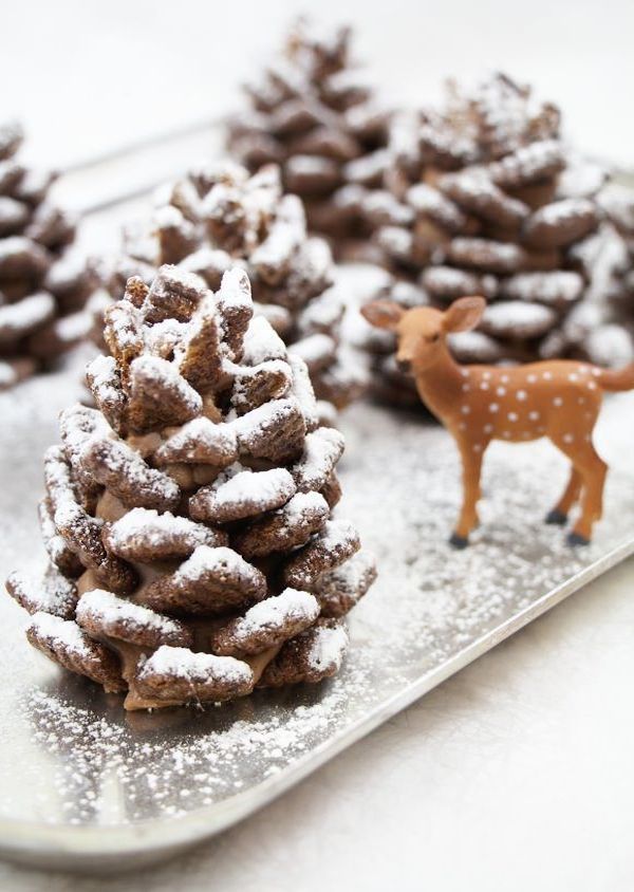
Q1. If you stretched a string from the chocolate pine cone snack at pixel <193, 509> straight to the surface at <483, 760>, how long would it be, in cm?
A1. 6.6 cm

Q2. what depth is the chocolate pine cone snack at pixel <193, 509> at
Use cm.
A2. 28.8 cm

Q3. Quick check: how far is the surface at <131, 592> from the surface at <229, 737>, in cm?
A3. 2.9 cm

Q4. How far does the surface at <229, 737> lie from the point of view of this shot, in cm?
A4. 29.1 cm

Q5. camera to the surface at <483, 760> distance pls
Use cm.
A5. 30.0 cm

Q6. How far is the surface at <346, 718> from where the picture was taken, in cm?
A6. 29.4 cm

Q7. Can you tell how far the surface at <131, 592> is from the camera, in cm?
A7. 29.4 cm

